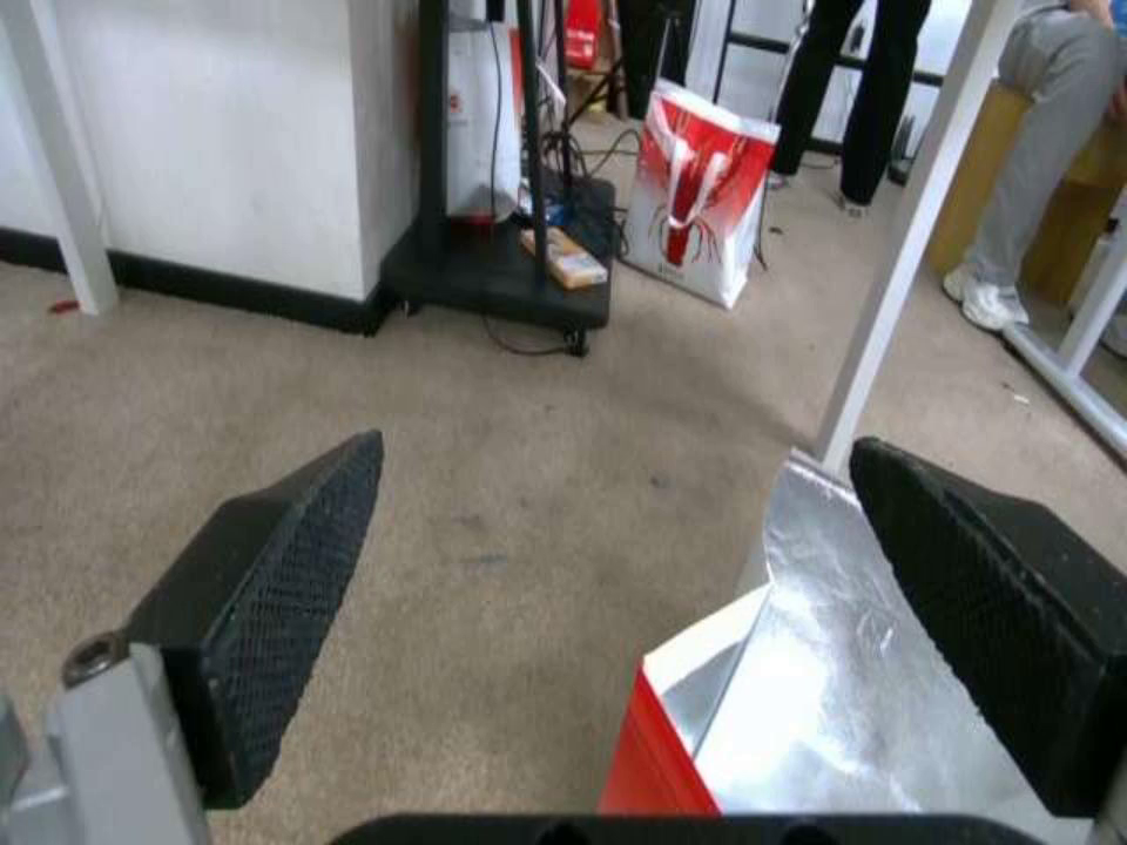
How much is the width of the bag at (706,156)?
A) 281 millimetres
B) 168 millimetres
C) 783 millimetres
D) 469 millimetres
A)
How far does the camera sit from the bag at (706,156)?
A) 2120 millimetres
B) 1202 millimetres
B)
